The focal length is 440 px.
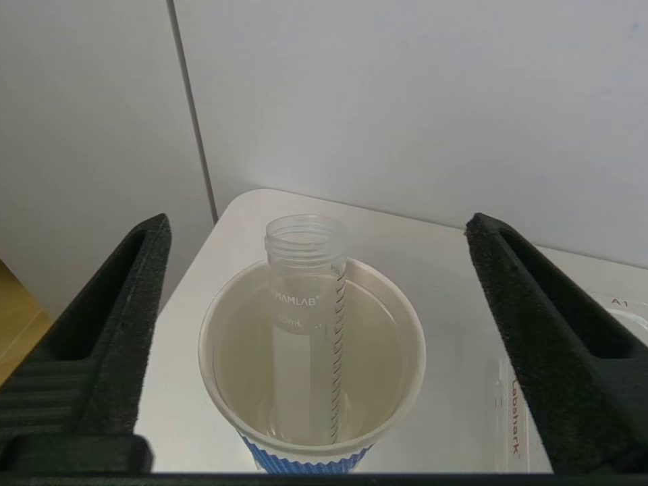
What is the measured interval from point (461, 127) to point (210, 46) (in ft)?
0.533

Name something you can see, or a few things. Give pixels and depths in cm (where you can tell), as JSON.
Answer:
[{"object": "clear empty test tube", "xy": [304, 317]}, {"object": "cup", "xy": [402, 337], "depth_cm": 15.9}]

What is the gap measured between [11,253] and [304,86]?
67.6 cm

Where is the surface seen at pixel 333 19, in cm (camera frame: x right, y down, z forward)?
(0.5, -12.1, 23.7)

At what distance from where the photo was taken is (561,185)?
10.88 inches

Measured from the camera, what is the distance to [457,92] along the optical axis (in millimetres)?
249

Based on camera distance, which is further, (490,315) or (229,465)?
(490,315)

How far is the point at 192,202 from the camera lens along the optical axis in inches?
15.71

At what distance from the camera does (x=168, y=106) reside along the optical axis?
0.320m

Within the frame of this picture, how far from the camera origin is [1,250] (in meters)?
0.699

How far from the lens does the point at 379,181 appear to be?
1.023ft

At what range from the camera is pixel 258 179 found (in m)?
0.339

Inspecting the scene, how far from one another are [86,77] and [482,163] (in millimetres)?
303

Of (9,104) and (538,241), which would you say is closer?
(538,241)

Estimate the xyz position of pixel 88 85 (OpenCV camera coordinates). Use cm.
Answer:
(-19.2, -12.8, 33.5)

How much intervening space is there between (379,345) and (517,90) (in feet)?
0.529

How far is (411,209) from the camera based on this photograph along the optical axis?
0.323 metres

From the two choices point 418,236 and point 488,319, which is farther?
point 418,236
